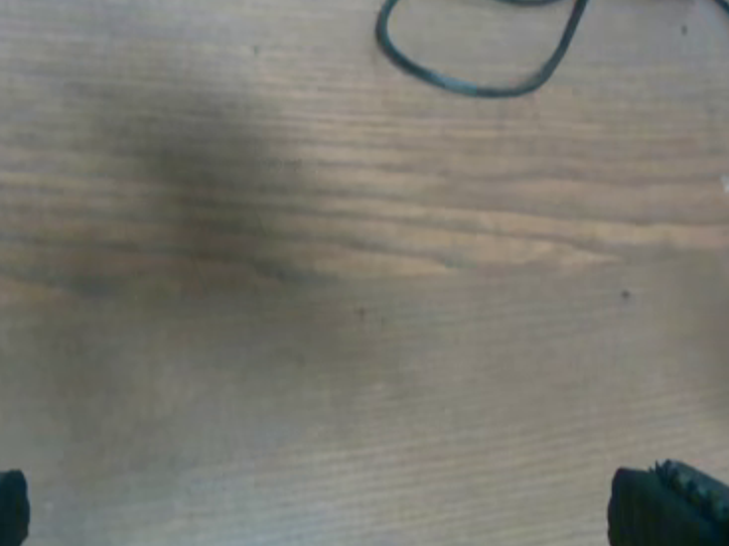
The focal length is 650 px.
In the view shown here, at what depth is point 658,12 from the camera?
0.459 m

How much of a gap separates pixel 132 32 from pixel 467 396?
244mm

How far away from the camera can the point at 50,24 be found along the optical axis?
0.303 meters

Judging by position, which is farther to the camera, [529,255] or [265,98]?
[529,255]

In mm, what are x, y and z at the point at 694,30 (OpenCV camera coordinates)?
(230, -170, 465)

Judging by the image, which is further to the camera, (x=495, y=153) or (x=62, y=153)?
(x=495, y=153)

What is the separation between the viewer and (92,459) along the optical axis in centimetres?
24.7

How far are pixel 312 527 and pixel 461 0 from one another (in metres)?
0.314

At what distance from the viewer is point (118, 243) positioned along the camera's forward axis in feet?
0.914

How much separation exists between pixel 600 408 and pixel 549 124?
0.166 m

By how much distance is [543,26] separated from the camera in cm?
41.5

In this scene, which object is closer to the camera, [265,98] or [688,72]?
[265,98]

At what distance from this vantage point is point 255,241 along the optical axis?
0.301m

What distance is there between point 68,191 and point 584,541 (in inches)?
11.24

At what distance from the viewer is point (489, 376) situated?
31.8 cm

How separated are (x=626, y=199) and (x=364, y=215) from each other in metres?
0.167

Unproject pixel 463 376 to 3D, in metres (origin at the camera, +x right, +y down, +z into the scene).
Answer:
(0.047, 0.050, 0.313)

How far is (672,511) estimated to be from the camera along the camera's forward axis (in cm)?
8.7

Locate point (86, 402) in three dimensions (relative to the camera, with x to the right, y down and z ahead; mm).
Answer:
(-112, 52, 253)

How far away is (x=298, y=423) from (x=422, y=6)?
256mm

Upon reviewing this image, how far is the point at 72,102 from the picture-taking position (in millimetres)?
293

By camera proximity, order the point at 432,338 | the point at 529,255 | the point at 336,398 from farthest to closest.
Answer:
the point at 529,255
the point at 432,338
the point at 336,398

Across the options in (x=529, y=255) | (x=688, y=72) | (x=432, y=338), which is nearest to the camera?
(x=432, y=338)
